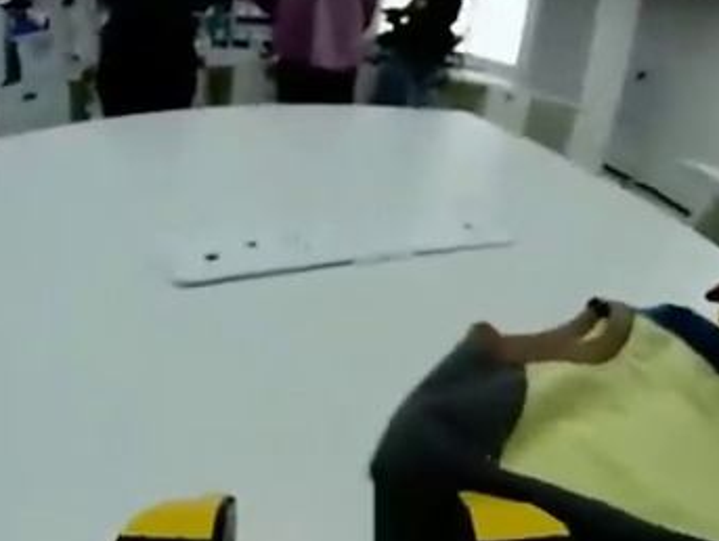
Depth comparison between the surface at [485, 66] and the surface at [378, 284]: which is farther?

surface at [485, 66]

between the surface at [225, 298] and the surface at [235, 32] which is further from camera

surface at [235, 32]

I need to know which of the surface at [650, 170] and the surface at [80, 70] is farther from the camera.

surface at [650, 170]

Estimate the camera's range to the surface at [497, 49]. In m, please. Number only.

4.64

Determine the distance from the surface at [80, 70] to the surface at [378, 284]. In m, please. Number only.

2.13

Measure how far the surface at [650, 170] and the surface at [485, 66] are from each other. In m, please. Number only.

2.26

